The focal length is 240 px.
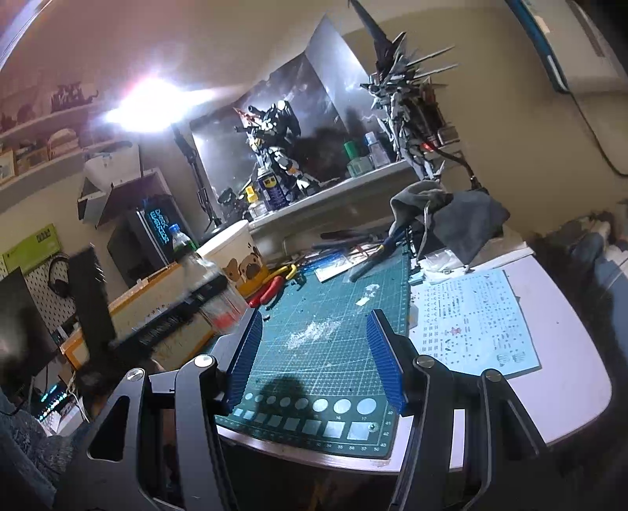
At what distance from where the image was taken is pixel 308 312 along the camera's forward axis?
37.1 cm

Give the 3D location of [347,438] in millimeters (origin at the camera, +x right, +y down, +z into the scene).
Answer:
(28, 146, 149)

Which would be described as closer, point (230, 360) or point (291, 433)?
point (230, 360)

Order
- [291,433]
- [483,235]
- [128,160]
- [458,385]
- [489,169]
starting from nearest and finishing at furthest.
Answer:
[458,385], [291,433], [483,235], [489,169], [128,160]

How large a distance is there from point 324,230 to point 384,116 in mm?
323

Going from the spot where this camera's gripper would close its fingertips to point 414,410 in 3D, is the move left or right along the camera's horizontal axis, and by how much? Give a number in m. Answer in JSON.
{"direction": "right", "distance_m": 0.032}

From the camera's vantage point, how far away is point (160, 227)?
28.79 inches

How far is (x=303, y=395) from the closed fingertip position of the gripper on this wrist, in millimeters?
137

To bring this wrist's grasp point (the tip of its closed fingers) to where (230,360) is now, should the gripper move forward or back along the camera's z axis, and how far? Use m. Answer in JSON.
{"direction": "back", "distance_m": 0.050}

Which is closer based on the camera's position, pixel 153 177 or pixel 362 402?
pixel 362 402

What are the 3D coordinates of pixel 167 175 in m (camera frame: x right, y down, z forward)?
(-0.592, -0.316, 0.831)

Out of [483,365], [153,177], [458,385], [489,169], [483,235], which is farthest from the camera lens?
[153,177]

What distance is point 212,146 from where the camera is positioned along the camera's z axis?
25.76 inches

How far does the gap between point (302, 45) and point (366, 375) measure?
764 mm

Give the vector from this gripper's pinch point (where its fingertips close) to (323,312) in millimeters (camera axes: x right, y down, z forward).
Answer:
(16, 51, 222)

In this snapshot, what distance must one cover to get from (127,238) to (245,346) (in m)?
1.067

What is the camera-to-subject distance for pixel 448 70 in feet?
1.317

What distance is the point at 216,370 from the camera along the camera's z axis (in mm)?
74

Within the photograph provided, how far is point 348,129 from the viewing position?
565mm

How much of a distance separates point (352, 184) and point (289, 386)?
390 mm

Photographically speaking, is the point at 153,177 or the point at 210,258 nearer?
the point at 210,258

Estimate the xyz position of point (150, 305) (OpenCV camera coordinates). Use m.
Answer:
(-0.270, 0.088, 0.335)

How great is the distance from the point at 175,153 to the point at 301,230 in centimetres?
60.8

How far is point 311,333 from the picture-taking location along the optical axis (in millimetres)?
313

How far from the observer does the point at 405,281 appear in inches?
12.72

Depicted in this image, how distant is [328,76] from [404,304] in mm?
562

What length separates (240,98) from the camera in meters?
0.631
